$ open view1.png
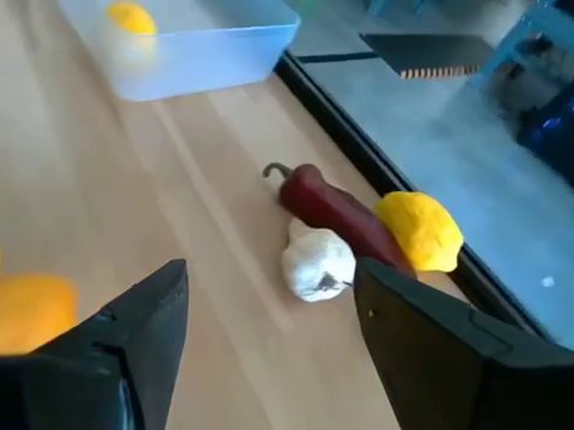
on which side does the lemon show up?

Right

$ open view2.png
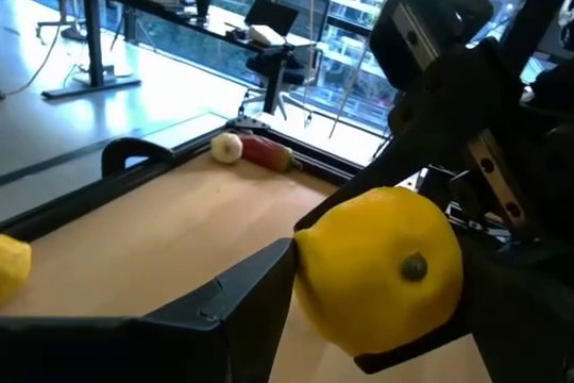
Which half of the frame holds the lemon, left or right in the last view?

Right

